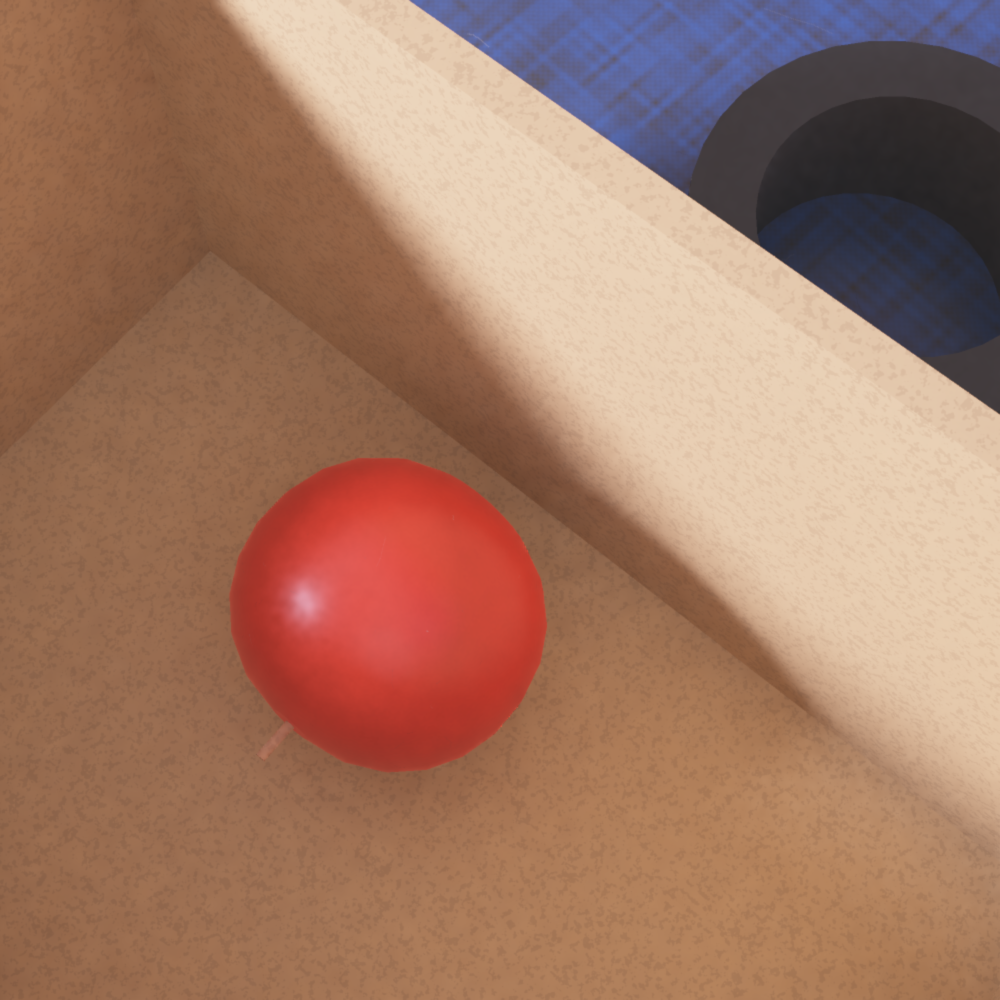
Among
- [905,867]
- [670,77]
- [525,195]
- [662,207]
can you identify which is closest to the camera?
[662,207]

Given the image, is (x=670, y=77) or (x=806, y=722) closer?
(x=806, y=722)

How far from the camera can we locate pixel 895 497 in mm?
301

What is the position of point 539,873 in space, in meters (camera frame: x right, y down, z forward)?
(0.010, 0.092, 0.412)

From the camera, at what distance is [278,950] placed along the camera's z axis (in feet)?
1.328

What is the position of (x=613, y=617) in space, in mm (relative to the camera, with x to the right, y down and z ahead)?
(29, 31, 435)

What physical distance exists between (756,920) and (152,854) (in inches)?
5.86

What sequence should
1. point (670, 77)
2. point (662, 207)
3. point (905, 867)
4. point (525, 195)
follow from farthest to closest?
point (670, 77) > point (905, 867) > point (525, 195) > point (662, 207)

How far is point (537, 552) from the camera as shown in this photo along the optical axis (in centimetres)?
44.1

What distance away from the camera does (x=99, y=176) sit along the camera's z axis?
404 millimetres

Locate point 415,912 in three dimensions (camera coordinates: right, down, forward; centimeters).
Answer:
(-2.1, 10.0, 40.8)

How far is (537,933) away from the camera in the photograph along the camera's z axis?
406 millimetres

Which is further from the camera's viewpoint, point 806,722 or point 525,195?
point 806,722

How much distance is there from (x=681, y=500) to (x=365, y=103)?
0.369ft

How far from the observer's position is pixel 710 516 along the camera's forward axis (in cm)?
36.9

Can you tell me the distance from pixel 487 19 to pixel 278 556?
0.213m

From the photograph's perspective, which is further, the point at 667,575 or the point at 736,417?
the point at 667,575

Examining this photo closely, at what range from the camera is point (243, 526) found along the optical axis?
44.4 cm

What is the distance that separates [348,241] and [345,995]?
179 mm

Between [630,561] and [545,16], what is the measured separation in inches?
7.08

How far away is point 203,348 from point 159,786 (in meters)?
0.122

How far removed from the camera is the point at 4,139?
0.364 meters

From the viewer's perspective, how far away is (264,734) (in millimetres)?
424
